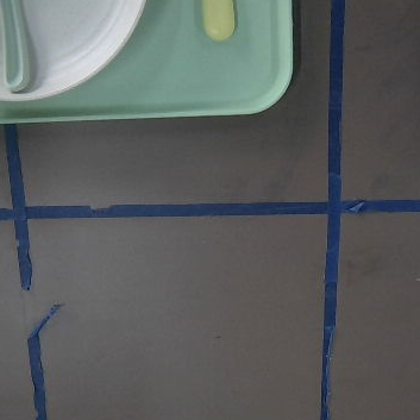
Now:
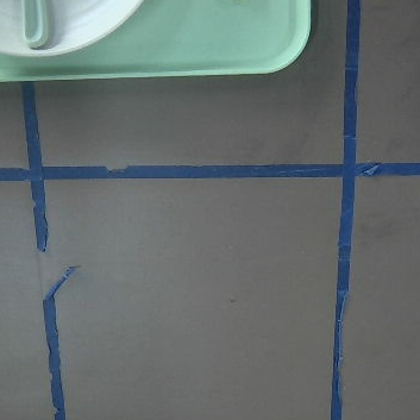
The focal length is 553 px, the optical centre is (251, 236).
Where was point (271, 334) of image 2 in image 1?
[258, 371]
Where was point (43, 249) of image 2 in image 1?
[27, 287]
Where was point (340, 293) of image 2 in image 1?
[327, 328]
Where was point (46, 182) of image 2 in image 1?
[30, 222]
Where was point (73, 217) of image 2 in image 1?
[57, 256]
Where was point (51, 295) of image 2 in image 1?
[36, 333]
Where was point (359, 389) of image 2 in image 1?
out of view
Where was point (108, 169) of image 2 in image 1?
[92, 208]
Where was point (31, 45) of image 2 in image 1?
[12, 89]
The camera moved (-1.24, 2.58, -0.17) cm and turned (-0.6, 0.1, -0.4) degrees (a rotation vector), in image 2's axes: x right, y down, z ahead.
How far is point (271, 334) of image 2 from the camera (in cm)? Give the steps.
Same point in image 1: (258, 371)
Lens distortion: small
Without the rotation = (258, 371) rotated by (0.6, -0.1, 0.4) degrees = (256, 365)
Shift in y = 365 - 334 = 31 px
Pixels from centre = 365 - 236 = 129 px
Depth = (focal length × move down - pixels from centre × move ahead) / shift = (553 × 2.58 - 129 × (-0.17)) / 31 = (1426.74 - (-21.93)) / 31 = 1448.67 / 31 = 46.7 cm
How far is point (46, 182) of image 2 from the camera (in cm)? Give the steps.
Same point in image 1: (30, 222)
Lens distortion: small
Without the rotation = (30, 222) rotated by (0.6, -0.1, 0.4) degrees = (29, 215)
Shift in y = 215 - 182 = 33 px
Pixels from centre = 215 - 236 = -21 px
Depth = (focal length × move down - pixels from centre × move ahead) / shift = (553 × 2.58 - (-21) × (-0.17)) / 33 = (1426.74 - 3.57) / 33 = 1423.17 / 33 = 43.1 cm
